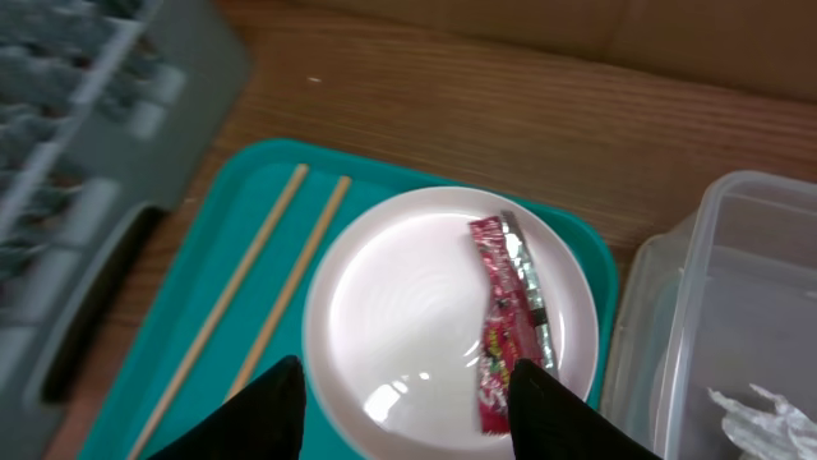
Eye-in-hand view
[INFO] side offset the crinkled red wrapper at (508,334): 6.5 centimetres right.
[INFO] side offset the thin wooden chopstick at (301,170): 8.3 centimetres left.
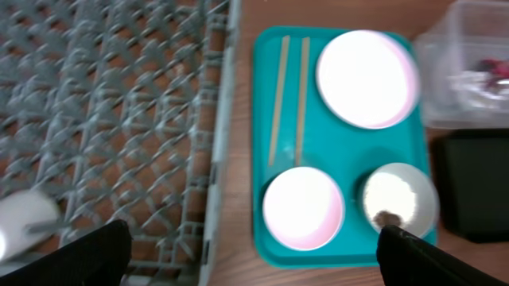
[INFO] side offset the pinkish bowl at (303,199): 7.8 centimetres right.
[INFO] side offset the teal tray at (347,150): 15.9 centimetres right.
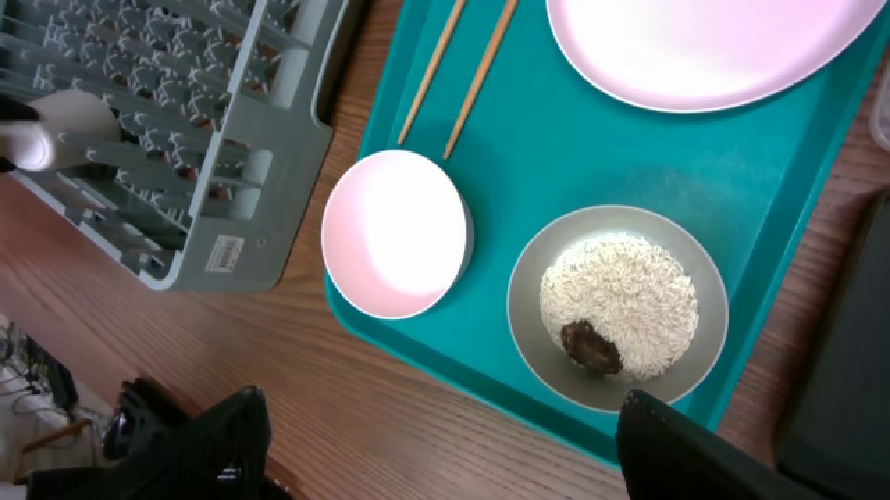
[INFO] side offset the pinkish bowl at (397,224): 3.7 centimetres left.
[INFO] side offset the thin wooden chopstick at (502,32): 4.3 centimetres right.
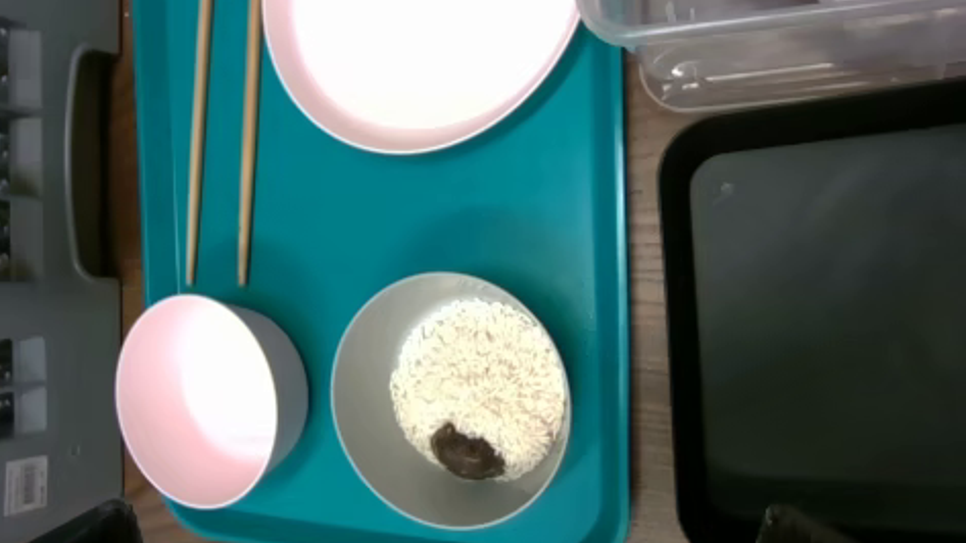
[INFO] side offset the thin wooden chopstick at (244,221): 12.4 centimetres left.
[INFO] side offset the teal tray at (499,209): 2.6 centimetres right.
